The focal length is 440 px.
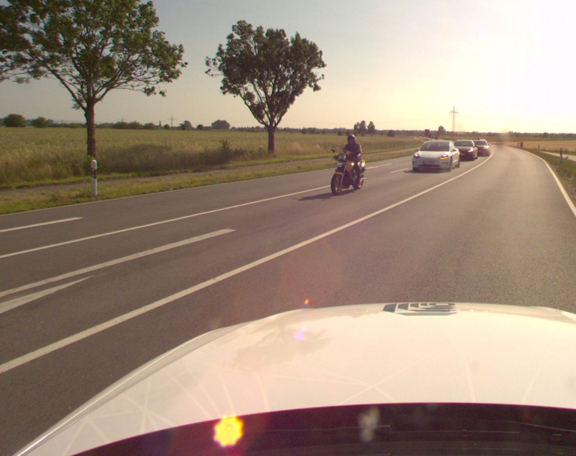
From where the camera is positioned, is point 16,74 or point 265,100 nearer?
point 16,74

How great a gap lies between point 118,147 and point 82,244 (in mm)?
23619

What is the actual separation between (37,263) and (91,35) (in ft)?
51.5

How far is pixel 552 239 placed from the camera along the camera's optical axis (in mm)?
5947

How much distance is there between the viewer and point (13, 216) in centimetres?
1097

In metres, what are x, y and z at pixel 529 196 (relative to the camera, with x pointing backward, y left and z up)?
(-10.53, -6.27, 0.64)

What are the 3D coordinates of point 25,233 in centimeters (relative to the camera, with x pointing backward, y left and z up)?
(-871, 400, 3)

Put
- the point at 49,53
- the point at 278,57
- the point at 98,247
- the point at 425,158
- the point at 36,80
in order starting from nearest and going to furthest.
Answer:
the point at 98,247
the point at 425,158
the point at 49,53
the point at 36,80
the point at 278,57

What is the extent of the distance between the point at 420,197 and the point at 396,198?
64cm

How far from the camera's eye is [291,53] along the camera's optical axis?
29997mm

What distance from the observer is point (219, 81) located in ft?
112

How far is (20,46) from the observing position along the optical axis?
19928 millimetres

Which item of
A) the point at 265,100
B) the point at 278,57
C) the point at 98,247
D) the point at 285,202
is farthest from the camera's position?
the point at 265,100

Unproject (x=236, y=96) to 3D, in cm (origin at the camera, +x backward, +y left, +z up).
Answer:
(-3559, 387, 1005)

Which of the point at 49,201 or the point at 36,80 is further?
the point at 36,80

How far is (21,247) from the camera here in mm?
7572

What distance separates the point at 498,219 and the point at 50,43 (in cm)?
2344

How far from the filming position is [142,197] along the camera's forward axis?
13.5 meters

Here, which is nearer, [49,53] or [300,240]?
[300,240]

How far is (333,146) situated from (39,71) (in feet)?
92.0

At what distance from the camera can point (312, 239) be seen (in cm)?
701

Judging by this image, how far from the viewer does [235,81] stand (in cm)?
3013

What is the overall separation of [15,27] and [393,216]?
18973 millimetres
